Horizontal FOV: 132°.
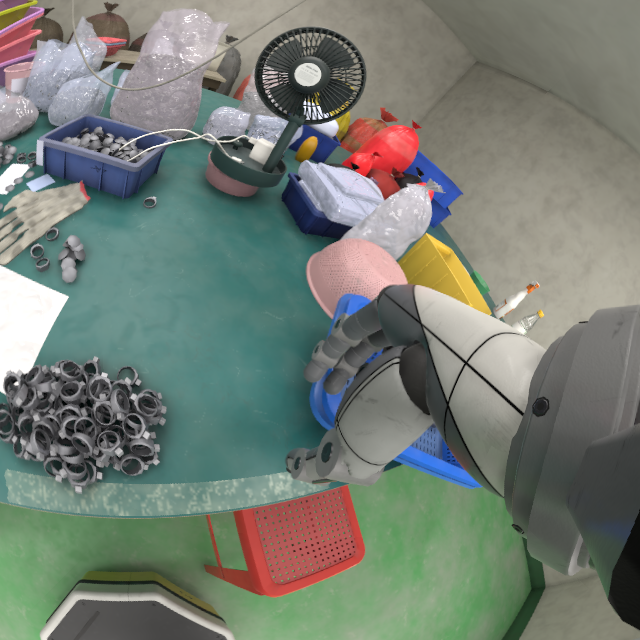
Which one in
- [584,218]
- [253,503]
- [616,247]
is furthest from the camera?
[584,218]

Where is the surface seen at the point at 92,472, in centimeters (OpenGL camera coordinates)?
(-19.9, -13.3, -15.9)

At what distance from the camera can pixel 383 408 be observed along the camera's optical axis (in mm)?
83

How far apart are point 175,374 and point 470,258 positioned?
2824 millimetres

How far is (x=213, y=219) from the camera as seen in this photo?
43.0 centimetres

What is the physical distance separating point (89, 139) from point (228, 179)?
28.6 cm

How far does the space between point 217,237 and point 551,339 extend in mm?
2467

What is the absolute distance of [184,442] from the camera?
229 millimetres

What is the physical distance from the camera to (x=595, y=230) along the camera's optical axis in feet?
4.582

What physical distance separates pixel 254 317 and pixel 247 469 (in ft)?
0.642

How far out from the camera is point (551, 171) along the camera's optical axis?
1.687 meters

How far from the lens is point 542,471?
0.032 metres

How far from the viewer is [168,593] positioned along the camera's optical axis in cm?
38.5

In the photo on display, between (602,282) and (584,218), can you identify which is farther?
(584,218)

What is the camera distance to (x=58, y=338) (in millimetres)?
196

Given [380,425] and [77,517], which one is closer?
[380,425]

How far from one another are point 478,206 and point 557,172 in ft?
3.111

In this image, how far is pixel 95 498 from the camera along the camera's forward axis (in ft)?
0.483

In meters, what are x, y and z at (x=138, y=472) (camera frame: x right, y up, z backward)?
(-0.159, -0.134, -0.182)

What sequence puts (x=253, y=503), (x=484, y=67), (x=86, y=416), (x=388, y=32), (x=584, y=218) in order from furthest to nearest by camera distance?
(x=484, y=67)
(x=388, y=32)
(x=584, y=218)
(x=253, y=503)
(x=86, y=416)

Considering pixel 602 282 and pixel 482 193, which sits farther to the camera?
pixel 482 193

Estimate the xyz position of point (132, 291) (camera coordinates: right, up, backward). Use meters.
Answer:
(-0.224, 0.034, -0.279)

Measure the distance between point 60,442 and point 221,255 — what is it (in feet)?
1.077
